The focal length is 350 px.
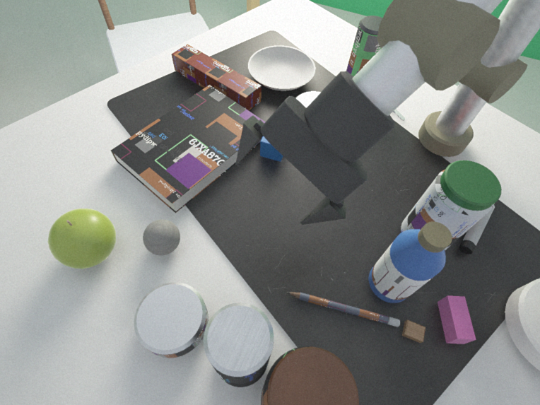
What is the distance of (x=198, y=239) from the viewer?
1.665ft

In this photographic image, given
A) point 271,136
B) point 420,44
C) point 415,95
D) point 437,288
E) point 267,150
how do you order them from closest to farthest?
point 420,44 < point 271,136 < point 437,288 < point 267,150 < point 415,95

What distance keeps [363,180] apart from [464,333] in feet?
0.802

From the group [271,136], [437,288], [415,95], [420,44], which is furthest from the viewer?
[415,95]

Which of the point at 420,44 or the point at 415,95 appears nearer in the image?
the point at 420,44

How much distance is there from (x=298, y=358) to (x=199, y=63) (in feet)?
1.800

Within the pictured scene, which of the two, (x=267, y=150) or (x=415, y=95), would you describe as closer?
(x=267, y=150)

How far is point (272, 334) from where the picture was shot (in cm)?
32.8

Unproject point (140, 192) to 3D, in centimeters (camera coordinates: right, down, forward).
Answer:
(-20.3, -1.6, 54.6)

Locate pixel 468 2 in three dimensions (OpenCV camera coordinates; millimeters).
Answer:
(152, -153, 268)

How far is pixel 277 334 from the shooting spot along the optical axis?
0.443 m

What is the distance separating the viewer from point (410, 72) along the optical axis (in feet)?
0.960

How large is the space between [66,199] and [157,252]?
0.189 metres

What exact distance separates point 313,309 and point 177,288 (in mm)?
177

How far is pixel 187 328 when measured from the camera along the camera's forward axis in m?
0.408

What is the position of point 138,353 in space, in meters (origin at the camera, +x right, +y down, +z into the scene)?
(-0.160, 0.184, 0.423)

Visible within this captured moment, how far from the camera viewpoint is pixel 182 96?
66.2 cm

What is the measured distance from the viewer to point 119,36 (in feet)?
5.039

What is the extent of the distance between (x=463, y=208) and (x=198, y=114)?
42.9 centimetres

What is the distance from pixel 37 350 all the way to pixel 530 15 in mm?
712

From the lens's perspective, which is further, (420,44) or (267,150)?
(267,150)

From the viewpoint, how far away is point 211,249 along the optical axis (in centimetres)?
50.1

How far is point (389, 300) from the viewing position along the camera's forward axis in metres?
0.461
